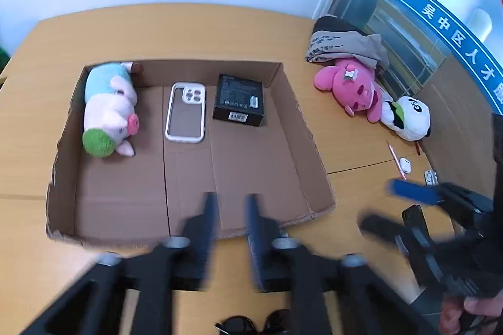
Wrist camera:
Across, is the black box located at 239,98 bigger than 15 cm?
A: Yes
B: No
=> B
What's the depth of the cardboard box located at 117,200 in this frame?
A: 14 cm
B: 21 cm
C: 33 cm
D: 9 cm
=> C
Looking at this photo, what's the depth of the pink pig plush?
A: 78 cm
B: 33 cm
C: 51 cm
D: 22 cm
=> C
